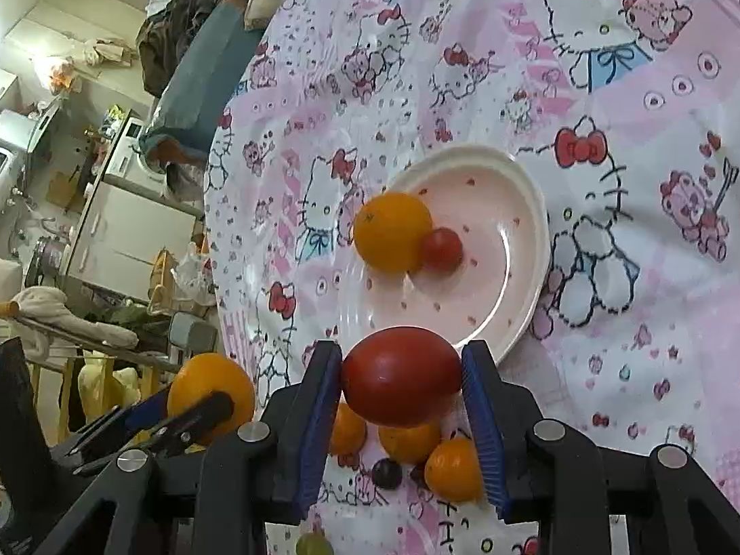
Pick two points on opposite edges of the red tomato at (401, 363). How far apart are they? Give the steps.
Real span ≈ 3.0 cm
Endpoints: (401, 326), (401, 427)
Span in pixels = 427 - 326 = 101 px
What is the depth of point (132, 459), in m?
0.062
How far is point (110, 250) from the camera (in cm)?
207.1
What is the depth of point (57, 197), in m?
2.213
